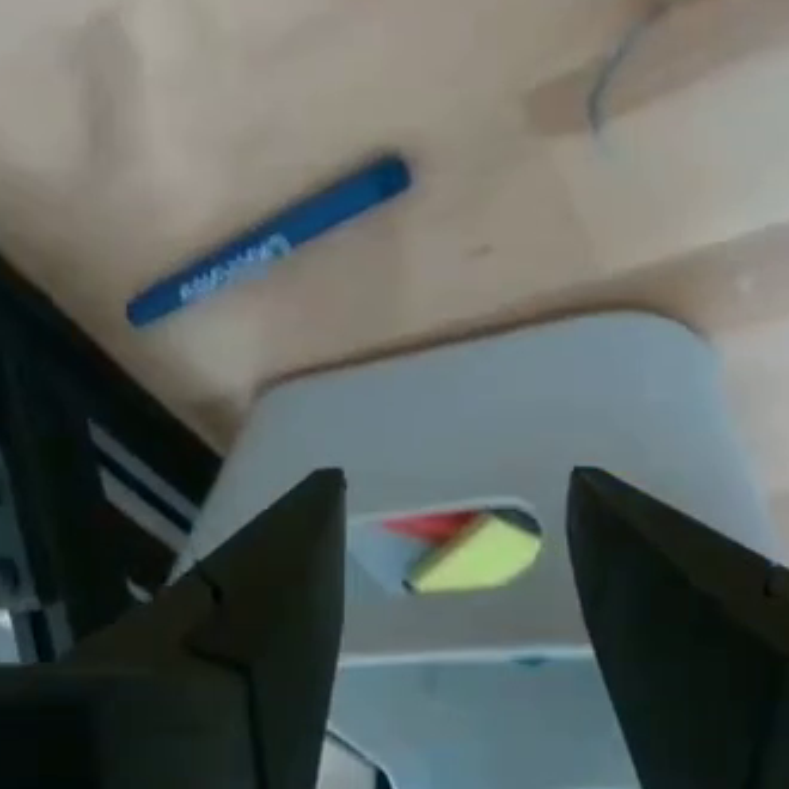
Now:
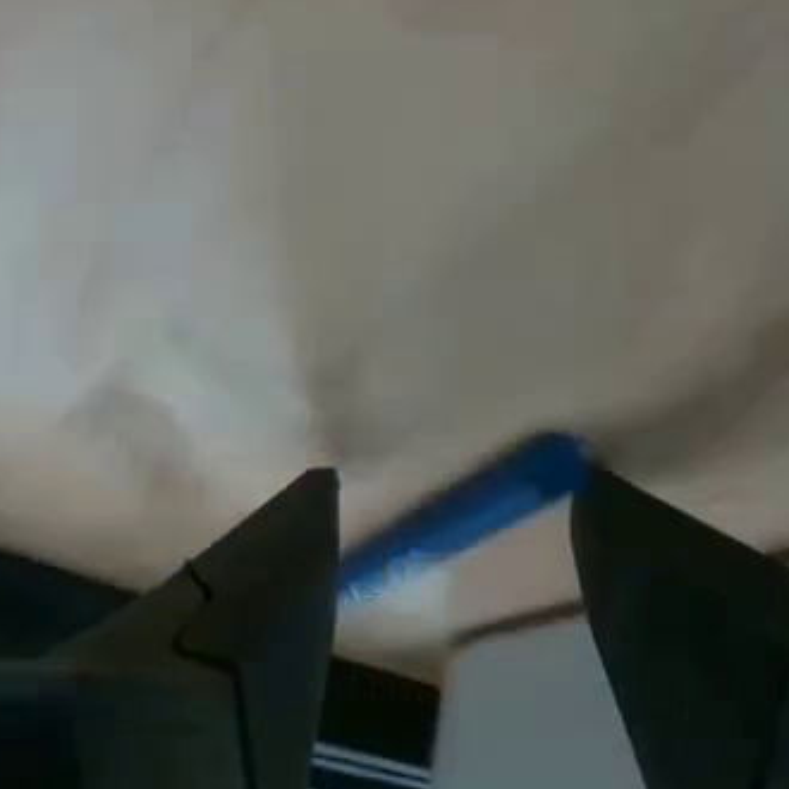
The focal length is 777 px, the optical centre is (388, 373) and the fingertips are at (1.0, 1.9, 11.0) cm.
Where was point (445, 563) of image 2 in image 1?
[282, 258]
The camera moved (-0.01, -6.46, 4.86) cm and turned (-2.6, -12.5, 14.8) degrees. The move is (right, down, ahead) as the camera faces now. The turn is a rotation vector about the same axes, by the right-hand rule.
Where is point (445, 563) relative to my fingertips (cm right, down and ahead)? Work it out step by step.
In image 1: (282, 258)
Lens distortion: small
Corrected for the turn = (282, 258) rotated by (2.6, 12.5, -14.8) degrees = (420, 232)
Parallax in y = 232 − 563 = -331 px
Pixels from centre = 232 − 373 = -141 px
Depth = (focal length × move down − pixels from centre × move ahead) / parallax = (777 × (-6.46) − (-141) × 4.86) / (-331) = (-5019.42 − (-685.26)) / (-331) = -4334.16 / (-331) = 13.1 cm
Right of the camera = (x − centre x) × depth / focal length = (445 − 388) × 13.1 / 777 = 1.0 cm
Down from the camera = (y − centre y) × depth / focal length = (563 − 373) × 13.1 / 777 = 3.2 cm
From the fingertips = (right, down, depth) − fingertips = (1.0, 3.2, 13.1) − (1.0, 1.9, 11.0) = (0.0, 1.3, 2.1) cm
Would closing now pinch that exact spot? no
